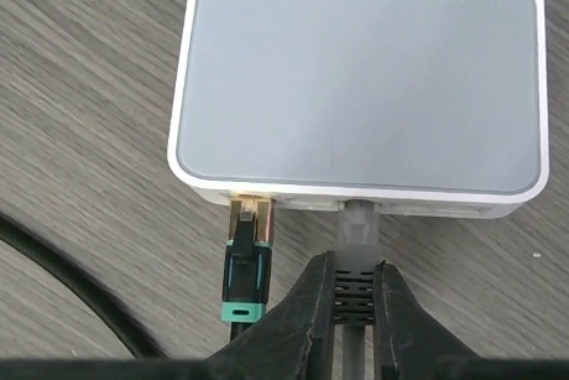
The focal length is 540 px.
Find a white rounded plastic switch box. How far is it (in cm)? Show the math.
Pixel: (361, 86)
Endpoints: (177, 79), (546, 99)
Size in the image = √((546 - 177)² + (99 - 79)²) = 370 px
Actual size ≈ 10.5 cm
Distance = focal length · actual size / size in the image = 540 · 10.5 / 370 = 15.3 cm
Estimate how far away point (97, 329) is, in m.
0.192
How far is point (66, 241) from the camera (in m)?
0.187
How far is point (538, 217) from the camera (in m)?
0.188
